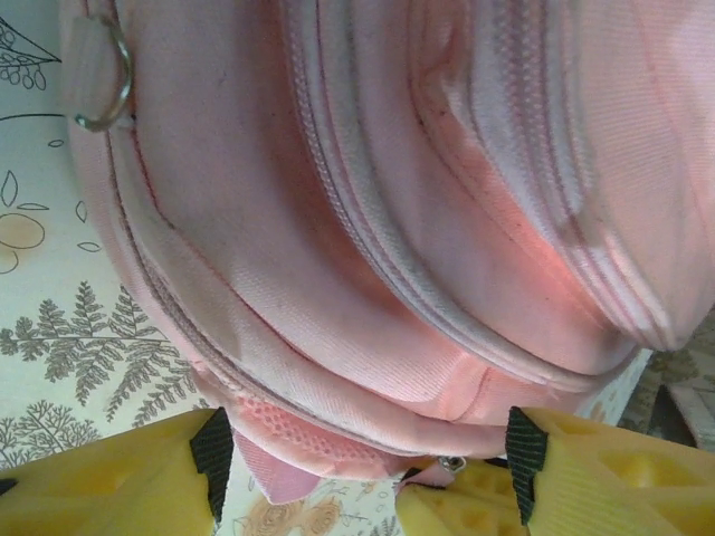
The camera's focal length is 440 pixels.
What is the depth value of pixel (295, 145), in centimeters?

10.9 cm

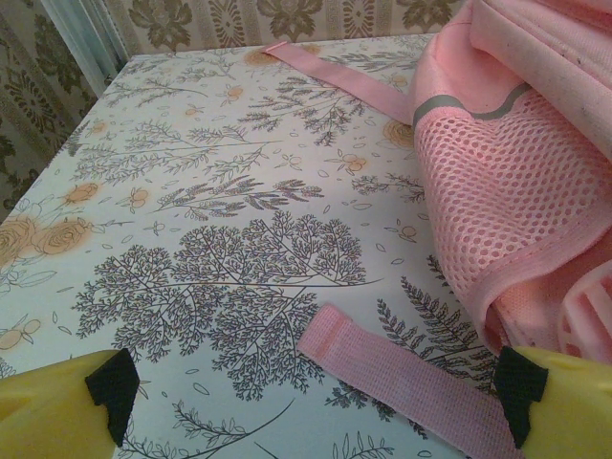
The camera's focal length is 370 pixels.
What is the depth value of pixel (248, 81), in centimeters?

33.4 cm

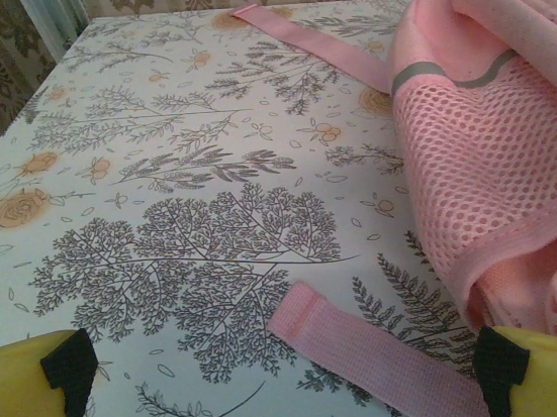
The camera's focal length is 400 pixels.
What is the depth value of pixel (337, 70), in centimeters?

29.2 cm

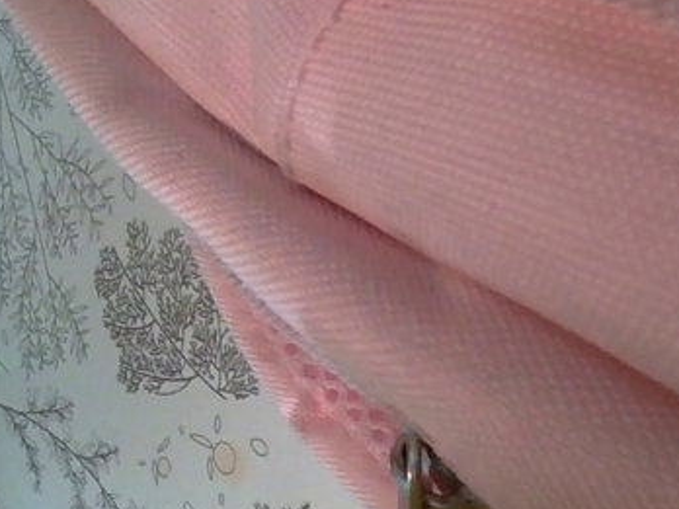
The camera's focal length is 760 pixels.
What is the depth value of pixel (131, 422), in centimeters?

23.7 cm

